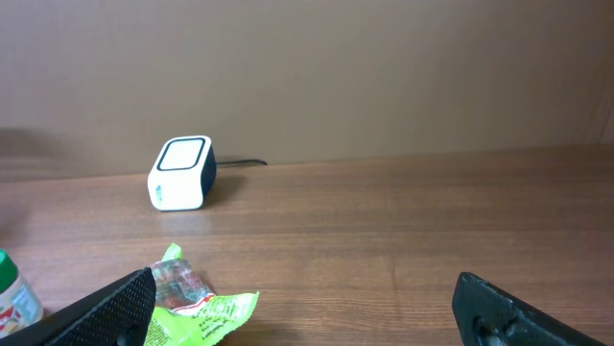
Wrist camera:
Suppose a caption reads 'the green packet at pixel (195, 326) appears on the right side of the bottle at pixel (20, 303)'. Is the caption in error?
(A) no
(B) yes
Answer: (A)
If this photo were flipped top-to-bottom, would the green packet at pixel (195, 326) be to the right or left of the bottle at pixel (20, 303)?
(A) right
(B) left
Answer: (A)
